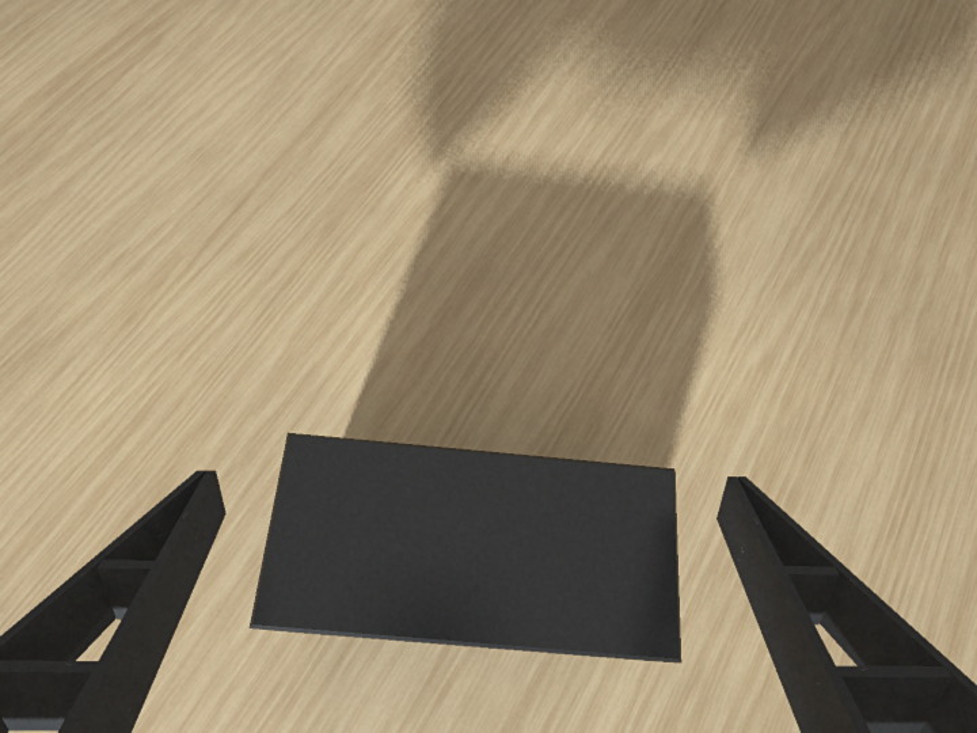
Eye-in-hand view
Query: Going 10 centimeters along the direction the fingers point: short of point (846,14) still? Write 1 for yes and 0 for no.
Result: 1
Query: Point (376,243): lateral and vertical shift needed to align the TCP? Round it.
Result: 3 centimeters left and 1 centimeter up
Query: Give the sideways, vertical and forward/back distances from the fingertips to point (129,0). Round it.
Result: 12 centimeters left, 7 centimeters up and 18 centimeters forward
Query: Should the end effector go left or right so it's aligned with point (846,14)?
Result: right
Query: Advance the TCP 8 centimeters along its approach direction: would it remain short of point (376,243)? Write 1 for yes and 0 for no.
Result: 1
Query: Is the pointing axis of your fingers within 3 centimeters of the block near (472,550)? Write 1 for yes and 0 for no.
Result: 1
